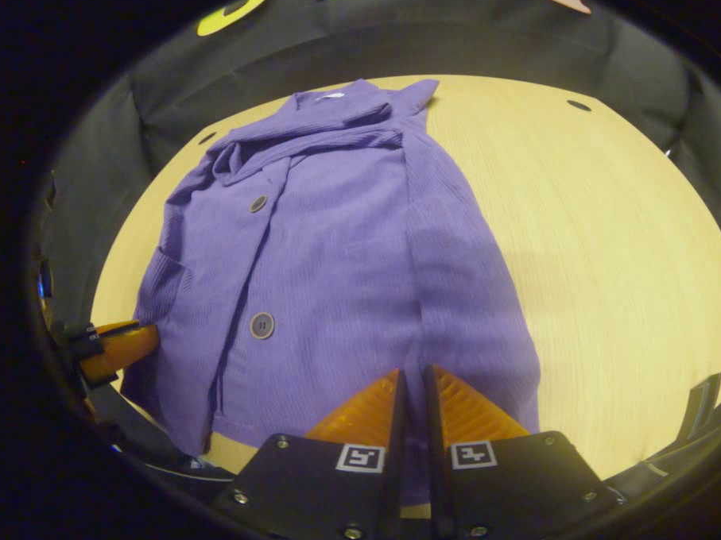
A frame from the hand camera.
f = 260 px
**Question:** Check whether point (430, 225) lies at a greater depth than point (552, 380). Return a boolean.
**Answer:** True

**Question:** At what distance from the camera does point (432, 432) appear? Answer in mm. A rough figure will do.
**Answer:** 74 millimetres.

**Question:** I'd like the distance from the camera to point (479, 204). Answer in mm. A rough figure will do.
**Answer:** 180 millimetres.

